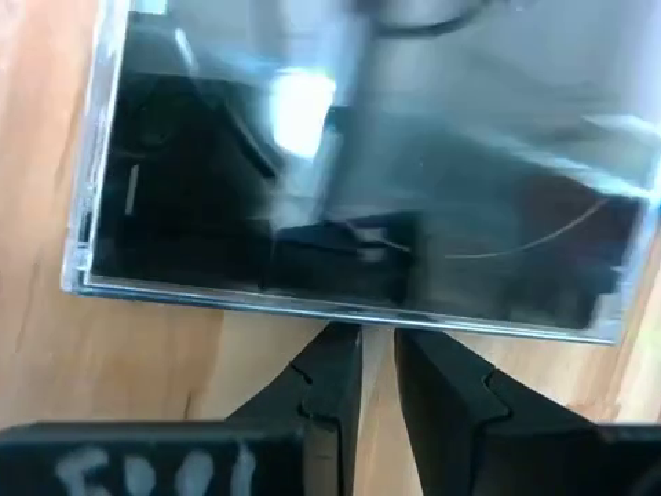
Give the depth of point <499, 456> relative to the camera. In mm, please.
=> 52 mm.
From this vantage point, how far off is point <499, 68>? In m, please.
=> Roughly 0.095 m from the viewpoint.
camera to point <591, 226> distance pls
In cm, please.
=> Roughly 10.7 cm from the viewpoint.
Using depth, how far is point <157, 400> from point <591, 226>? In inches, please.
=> I'd say 4.3 in.
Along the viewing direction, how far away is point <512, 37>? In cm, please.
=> It's 9.5 cm away.
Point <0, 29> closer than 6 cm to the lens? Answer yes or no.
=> no
